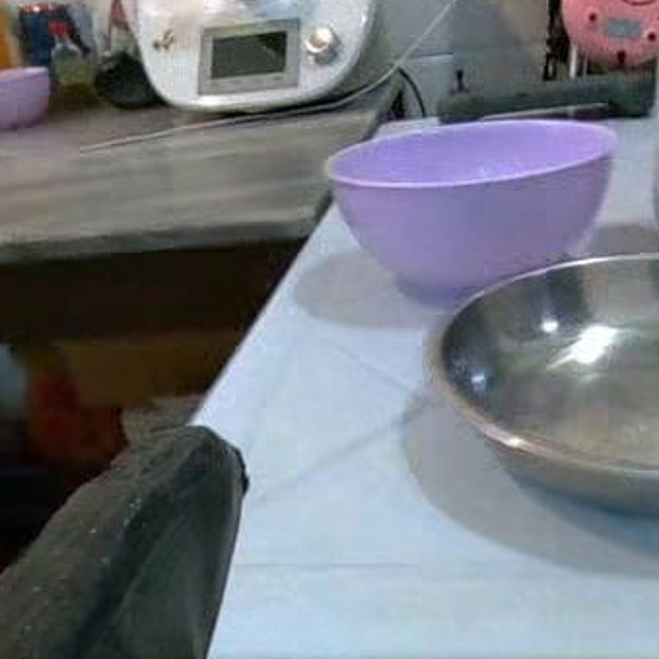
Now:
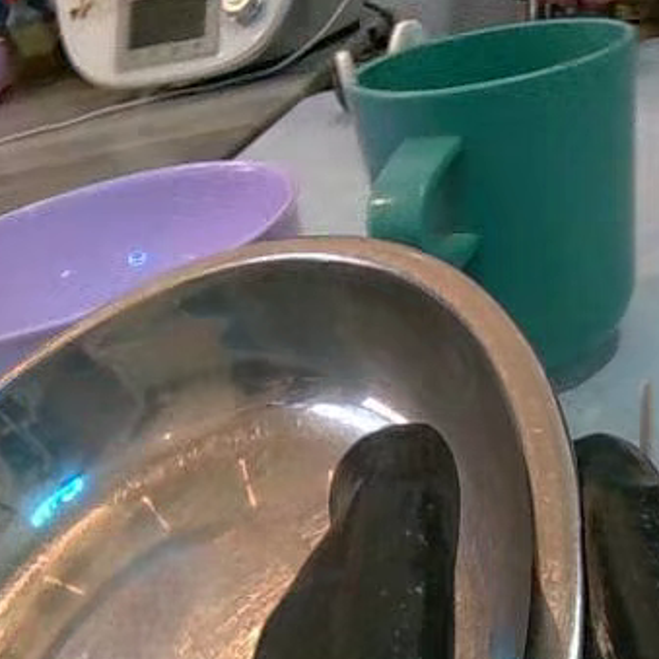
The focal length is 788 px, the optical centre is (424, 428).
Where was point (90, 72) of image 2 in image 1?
[169, 95]
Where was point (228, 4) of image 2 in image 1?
[311, 47]
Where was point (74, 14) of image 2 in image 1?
[157, 46]
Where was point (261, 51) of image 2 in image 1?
[335, 86]
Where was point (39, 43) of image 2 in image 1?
[76, 75]
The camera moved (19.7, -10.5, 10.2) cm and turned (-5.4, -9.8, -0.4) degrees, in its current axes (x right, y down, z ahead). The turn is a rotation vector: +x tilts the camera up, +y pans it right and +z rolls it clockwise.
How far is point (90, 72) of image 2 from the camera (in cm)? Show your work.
Same point in image 1: (169, 95)
Lens distortion: small
Without the rotation = (169, 95) rotated by (5.4, 9.8, 0.4) degrees = (306, 18)
Disparity in x = 306 - 90 = 216 px
Pixels from centre = 306 - 424 = -118 px
Depth = (focal length × move right - pixels from centre × move ahead) / disparity = (788 × 19.7 - (-118) × 10.2) / 216 = (15523.6 - (-1203.6)) / 216 = 16727.2 / 216 = 77.4 cm
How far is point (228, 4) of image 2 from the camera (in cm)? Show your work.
Same point in image 1: (311, 47)
Lens distortion: small
Without the rotation = (311, 47) rotated by (5.4, 9.8, 0.4) degrees = (447, -45)
Disparity in x = 447 - 228 = 219 px
Pixels from centre = 447 - 424 = 23 px
Depth = (focal length × move right - pixels from centre × move ahead) / disparity = (788 × 19.7 - 23 × 10.2) / 219 = (15523.6 - 234.6) / 219 = 15289 / 219 = 69.8 cm
